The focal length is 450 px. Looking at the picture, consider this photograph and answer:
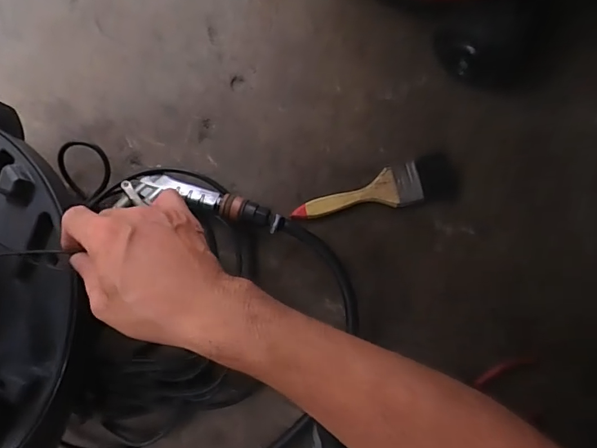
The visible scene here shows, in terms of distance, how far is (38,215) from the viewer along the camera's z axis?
1.209 ft

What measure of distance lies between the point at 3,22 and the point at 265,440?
23.56 inches

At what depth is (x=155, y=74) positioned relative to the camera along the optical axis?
53.3cm

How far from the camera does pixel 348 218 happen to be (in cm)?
54.8

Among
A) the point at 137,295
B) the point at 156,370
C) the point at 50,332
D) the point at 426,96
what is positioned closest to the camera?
the point at 137,295

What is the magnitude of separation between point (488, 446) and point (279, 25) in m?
0.486

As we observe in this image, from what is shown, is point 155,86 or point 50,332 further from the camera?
point 155,86

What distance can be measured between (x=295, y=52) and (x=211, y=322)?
390 millimetres

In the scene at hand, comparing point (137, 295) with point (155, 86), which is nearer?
point (137, 295)

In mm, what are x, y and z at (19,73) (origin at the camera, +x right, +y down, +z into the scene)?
(-336, -181, 533)

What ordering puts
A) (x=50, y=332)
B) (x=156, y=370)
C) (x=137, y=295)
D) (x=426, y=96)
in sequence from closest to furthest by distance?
1. (x=137, y=295)
2. (x=50, y=332)
3. (x=156, y=370)
4. (x=426, y=96)

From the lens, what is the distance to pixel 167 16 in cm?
54.1

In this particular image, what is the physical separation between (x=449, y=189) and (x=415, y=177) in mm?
43

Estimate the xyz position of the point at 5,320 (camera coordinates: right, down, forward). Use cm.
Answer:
(-23.9, 7.9, 35.4)

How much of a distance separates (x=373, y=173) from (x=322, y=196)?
2.61 inches

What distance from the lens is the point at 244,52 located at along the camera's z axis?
54.6 centimetres

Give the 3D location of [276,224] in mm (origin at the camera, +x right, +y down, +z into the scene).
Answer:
(-24, 1, 486)

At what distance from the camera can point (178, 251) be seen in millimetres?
295

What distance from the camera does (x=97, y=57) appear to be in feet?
1.756

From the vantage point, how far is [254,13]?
1.809 feet

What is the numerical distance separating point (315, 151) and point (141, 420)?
1.220ft

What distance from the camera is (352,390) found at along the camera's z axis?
0.268 meters

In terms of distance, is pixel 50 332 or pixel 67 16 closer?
pixel 50 332
